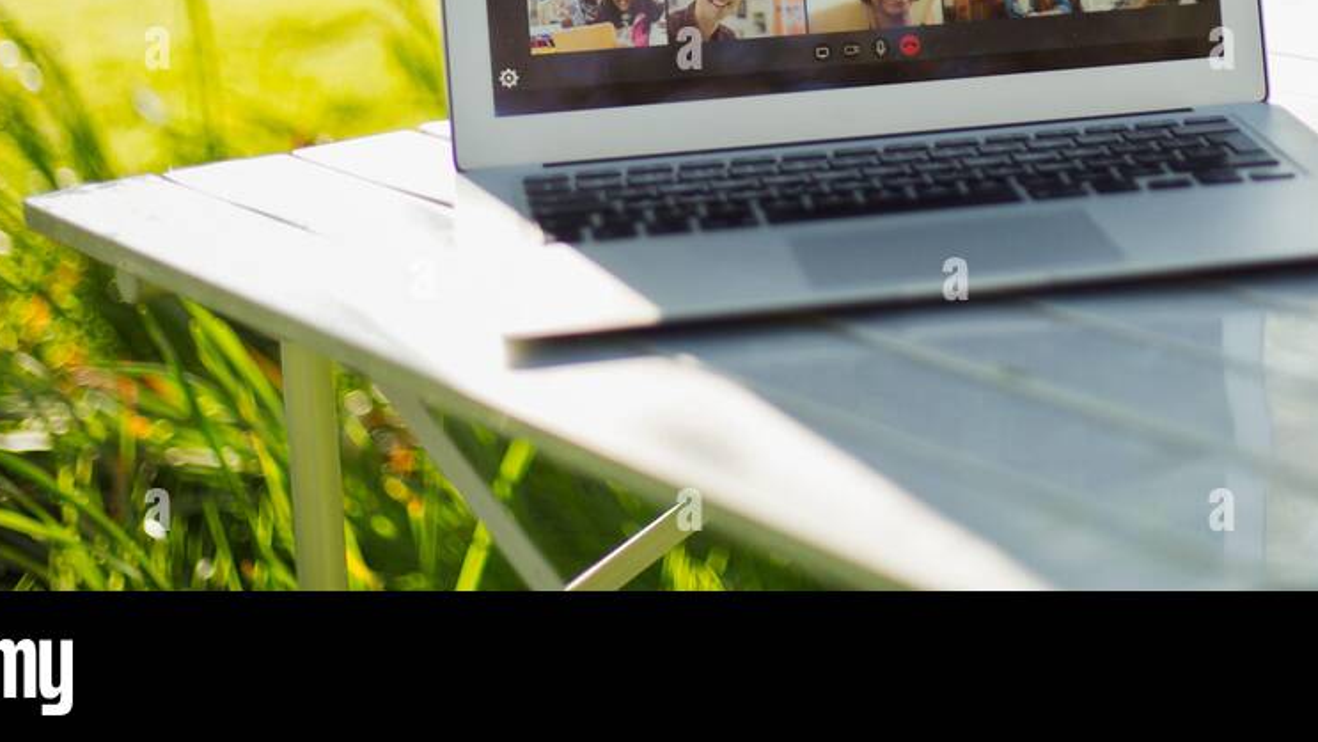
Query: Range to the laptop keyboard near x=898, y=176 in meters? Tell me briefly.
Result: I'd say 1.170 metres.
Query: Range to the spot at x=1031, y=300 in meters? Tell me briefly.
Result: I'd say 1.080 metres.
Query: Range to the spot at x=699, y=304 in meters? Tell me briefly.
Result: I'd say 1.068 metres.
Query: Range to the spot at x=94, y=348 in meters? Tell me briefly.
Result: I'd say 1.731 metres.
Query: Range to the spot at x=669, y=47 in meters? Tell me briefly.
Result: I'd say 1.213 metres.
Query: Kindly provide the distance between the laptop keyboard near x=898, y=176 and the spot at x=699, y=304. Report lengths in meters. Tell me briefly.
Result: It comes to 0.126 metres.
